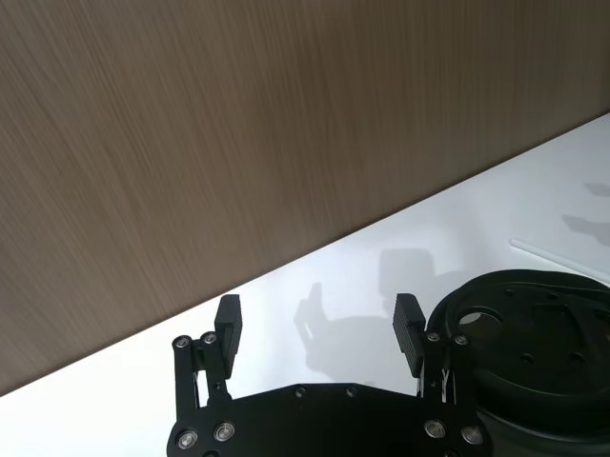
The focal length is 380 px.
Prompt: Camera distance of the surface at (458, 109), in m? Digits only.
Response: 0.457

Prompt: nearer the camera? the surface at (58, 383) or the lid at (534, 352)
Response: lid at (534, 352)

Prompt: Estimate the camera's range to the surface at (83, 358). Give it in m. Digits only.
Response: 0.359

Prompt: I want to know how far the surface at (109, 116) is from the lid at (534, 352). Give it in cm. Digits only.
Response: 32.1

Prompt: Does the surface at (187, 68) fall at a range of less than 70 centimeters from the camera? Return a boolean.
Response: True

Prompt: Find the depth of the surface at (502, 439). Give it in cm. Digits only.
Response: 14.8

